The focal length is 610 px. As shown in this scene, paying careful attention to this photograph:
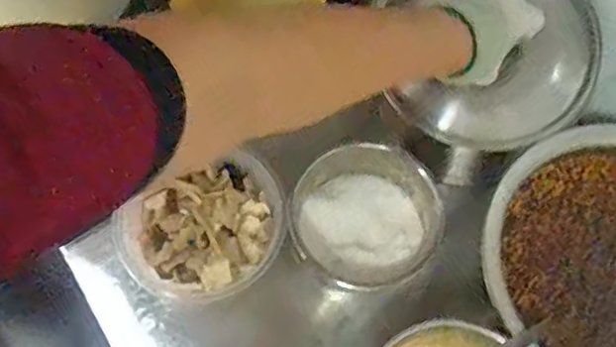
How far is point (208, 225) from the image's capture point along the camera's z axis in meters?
0.624

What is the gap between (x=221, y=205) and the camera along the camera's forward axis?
64.3 cm

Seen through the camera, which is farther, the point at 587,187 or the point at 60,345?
the point at 60,345

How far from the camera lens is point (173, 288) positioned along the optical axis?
1.999ft

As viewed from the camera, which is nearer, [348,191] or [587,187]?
[587,187]

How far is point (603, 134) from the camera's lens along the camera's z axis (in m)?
0.584

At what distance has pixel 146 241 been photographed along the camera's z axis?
627mm

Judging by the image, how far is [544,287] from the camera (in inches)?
22.39

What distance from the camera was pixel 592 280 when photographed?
0.574m

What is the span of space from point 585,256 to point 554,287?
0.048 m

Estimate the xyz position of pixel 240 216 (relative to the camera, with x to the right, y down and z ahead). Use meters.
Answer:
(-0.072, 0.045, 0.638)

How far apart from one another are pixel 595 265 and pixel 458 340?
6.00 inches

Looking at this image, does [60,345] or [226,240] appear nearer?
[226,240]

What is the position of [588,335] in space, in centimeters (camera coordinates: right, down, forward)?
(25.5, 14.7, 54.9)

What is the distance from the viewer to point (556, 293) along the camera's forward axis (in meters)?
0.566

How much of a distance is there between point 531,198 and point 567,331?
13.0 centimetres

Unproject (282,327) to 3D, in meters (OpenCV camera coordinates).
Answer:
(-0.027, 0.166, 0.651)

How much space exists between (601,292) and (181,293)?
1.329 feet

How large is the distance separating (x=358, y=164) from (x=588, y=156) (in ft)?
0.784

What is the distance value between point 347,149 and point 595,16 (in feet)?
0.960

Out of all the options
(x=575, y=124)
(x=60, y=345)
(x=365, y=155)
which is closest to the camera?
(x=575, y=124)

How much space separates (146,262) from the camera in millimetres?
618

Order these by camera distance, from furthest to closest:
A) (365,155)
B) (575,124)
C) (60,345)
(60,345)
(365,155)
(575,124)
